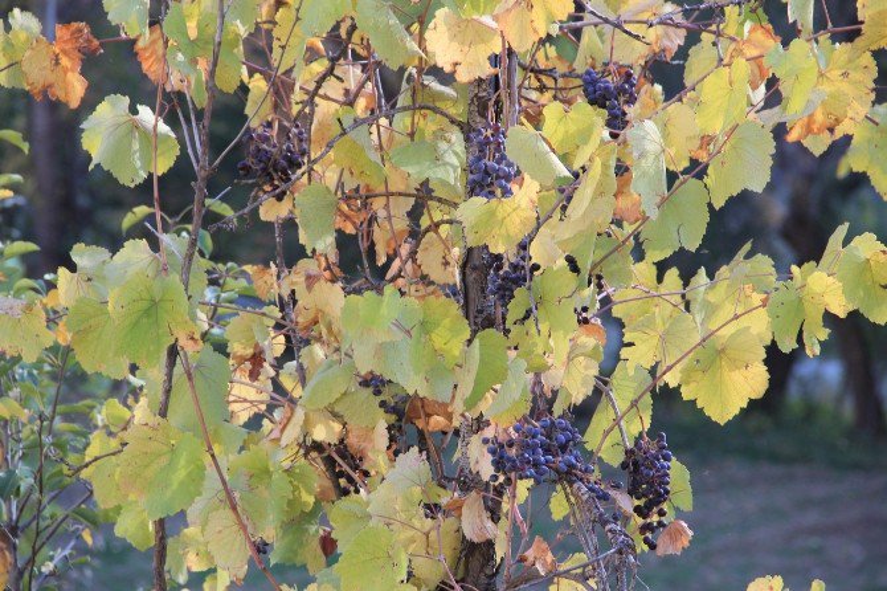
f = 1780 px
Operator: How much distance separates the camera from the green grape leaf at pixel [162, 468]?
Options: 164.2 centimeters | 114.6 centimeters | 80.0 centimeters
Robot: 164.2 centimeters
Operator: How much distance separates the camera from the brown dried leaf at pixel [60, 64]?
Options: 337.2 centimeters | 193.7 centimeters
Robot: 193.7 centimeters
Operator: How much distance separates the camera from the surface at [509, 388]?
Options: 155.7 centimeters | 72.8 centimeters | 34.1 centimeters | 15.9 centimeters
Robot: 155.7 centimeters
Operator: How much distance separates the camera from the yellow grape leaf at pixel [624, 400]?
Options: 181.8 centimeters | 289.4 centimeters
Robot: 181.8 centimeters
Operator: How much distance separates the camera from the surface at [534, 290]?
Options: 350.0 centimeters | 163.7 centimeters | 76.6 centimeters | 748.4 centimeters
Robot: 163.7 centimeters
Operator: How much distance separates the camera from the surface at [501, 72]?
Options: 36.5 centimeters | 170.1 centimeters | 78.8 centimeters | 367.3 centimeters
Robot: 170.1 centimeters
